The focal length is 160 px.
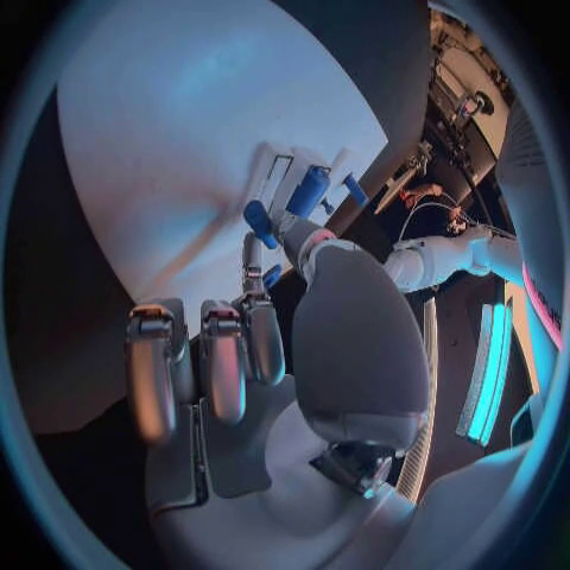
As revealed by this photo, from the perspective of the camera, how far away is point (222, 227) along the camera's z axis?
0.134 m

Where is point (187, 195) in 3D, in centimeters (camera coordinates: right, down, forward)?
(-6.0, -4.5, 8.6)

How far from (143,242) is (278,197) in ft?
0.369

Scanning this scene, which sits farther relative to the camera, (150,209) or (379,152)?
(379,152)

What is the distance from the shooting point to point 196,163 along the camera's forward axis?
0.075m

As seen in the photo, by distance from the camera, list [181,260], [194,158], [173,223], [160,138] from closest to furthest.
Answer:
[160,138], [194,158], [173,223], [181,260]

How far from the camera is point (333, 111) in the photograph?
0.102 m

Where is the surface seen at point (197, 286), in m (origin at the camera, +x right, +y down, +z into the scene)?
(-0.099, 0.002, 0.175)

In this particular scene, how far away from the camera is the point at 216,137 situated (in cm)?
7.1

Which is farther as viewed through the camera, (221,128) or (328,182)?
(328,182)

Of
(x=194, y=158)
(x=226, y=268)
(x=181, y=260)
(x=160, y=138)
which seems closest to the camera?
(x=160, y=138)

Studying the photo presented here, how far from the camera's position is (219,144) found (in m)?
0.076

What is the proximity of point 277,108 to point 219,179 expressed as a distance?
5.4cm

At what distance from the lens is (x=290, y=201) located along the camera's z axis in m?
0.144

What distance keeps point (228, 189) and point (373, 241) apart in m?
1.888

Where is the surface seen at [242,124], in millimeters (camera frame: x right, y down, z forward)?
(-22, -76, 75)

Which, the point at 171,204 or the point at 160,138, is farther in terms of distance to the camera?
the point at 171,204

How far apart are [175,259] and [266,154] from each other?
9.9 cm

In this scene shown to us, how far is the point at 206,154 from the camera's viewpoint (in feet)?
0.247

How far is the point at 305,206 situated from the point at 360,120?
11.1 cm

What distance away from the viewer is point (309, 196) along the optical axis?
0.440 feet

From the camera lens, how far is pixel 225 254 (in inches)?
6.67
